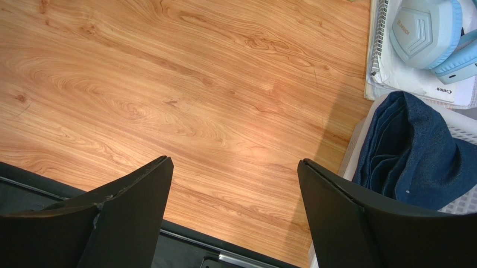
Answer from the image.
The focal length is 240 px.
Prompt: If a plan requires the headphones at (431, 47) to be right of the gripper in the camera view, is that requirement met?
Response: yes

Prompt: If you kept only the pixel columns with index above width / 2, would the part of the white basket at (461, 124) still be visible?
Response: yes

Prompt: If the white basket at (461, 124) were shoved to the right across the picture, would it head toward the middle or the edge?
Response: the edge

